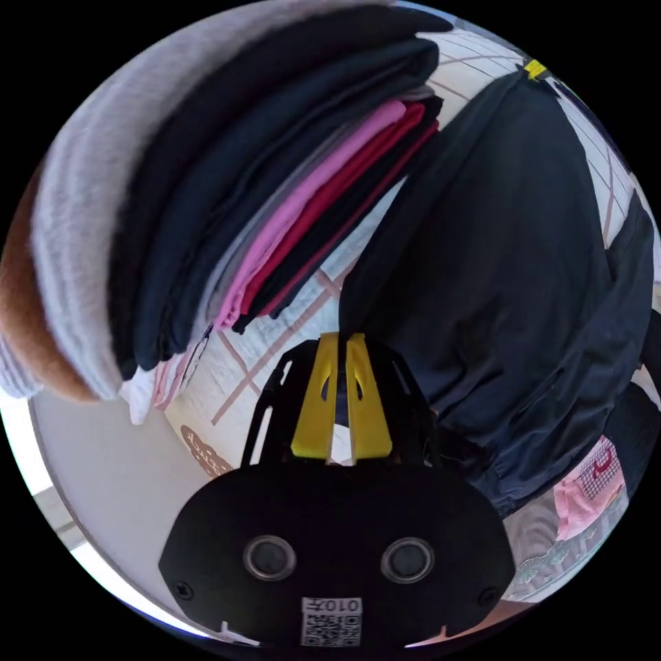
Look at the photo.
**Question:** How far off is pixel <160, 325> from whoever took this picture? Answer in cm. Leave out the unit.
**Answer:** 11

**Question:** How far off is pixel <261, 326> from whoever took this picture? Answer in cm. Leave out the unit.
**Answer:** 33

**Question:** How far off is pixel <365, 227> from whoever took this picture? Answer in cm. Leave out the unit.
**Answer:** 24

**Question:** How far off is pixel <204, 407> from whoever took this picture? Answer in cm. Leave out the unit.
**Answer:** 43

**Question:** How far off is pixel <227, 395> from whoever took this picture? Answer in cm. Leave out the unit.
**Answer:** 39

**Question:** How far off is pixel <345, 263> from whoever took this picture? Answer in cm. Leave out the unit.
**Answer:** 26

